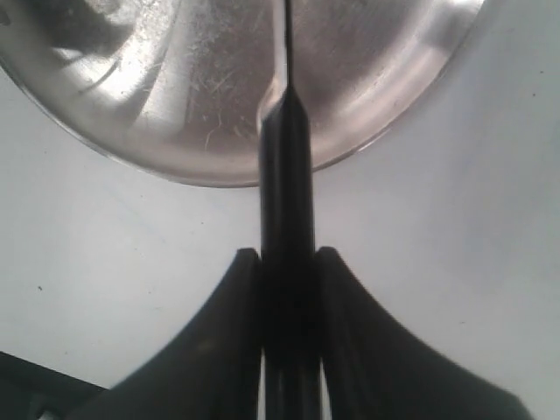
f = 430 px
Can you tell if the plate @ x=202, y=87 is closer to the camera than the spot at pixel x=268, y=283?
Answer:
no
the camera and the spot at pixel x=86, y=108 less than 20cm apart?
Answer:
no
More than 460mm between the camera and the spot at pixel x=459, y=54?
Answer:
no
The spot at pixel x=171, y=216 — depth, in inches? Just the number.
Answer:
10.7
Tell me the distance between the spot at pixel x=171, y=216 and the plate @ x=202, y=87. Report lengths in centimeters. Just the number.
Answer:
8.6
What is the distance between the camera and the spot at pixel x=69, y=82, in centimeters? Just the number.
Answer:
24.5
